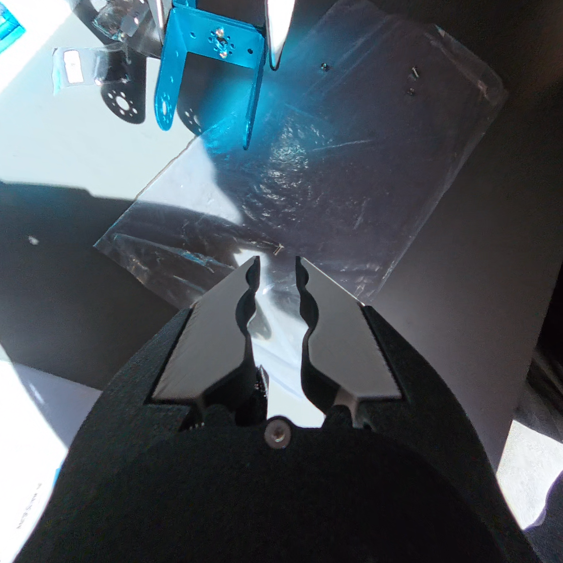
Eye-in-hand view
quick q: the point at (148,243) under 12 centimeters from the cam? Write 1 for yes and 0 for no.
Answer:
0
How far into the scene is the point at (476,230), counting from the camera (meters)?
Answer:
Somewhere near 0.174 meters.
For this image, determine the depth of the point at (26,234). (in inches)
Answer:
About 6.4 inches from the camera.
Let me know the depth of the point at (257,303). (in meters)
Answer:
Close to 0.158 meters.
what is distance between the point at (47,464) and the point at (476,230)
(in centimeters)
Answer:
That's roughly 31.4 centimeters.
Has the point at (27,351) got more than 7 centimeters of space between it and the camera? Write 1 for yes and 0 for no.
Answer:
1
